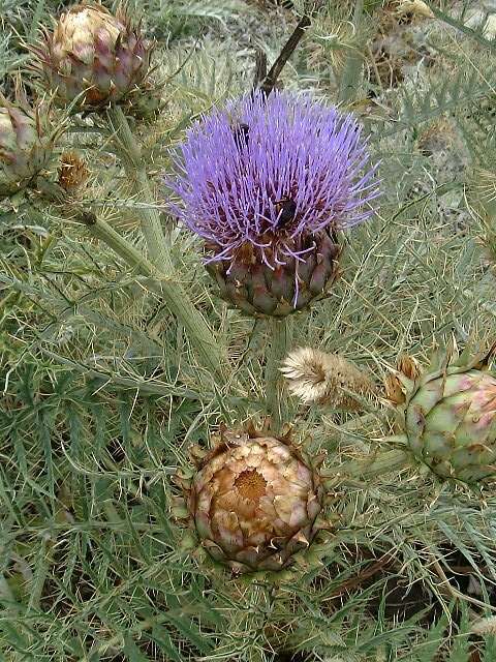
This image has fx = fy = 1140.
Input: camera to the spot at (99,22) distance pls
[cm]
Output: From where the picture was taken, the spot at (99,22) is about 44.1 cm away.
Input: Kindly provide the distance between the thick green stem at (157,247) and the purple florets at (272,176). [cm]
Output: The direct distance between the thick green stem at (157,247) and the purple florets at (272,176) works out to 6.1 cm.
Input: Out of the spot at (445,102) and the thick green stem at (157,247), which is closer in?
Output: Comparing the spot at (445,102) with the thick green stem at (157,247), the nearer to the camera is the thick green stem at (157,247).
